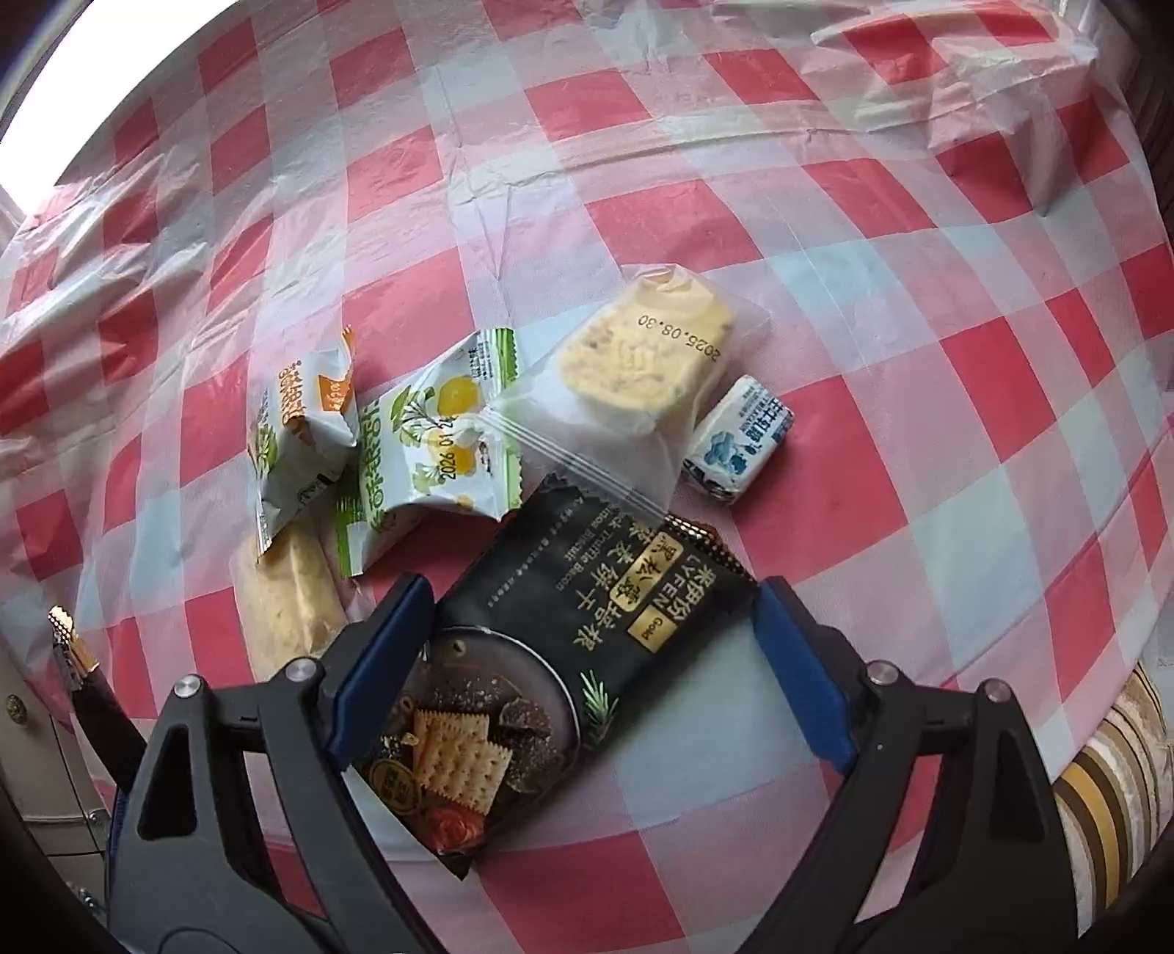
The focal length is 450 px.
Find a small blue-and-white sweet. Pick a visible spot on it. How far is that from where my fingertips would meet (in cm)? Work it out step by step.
Where the fingertips would meet: at (597, 582), depth ~ 12.9 cm
Small blue-and-white sweet: at (737, 439), depth ~ 11.7 cm
Forward = object depth - fingertip depth = 11.7 - 12.9 = -1.2 cm
Right of the fingertips ~ 3.7 cm
Down from the fingertips ~ -4.1 cm
Total distance = sqrt(forward**2 + right**2 + down**2) = sqrt((-1.2)**2 + 3.7**2 + (-4.1)**2) = 5.7 cm
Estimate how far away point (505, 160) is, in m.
0.18
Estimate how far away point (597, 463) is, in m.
0.11
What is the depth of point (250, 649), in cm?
10.0
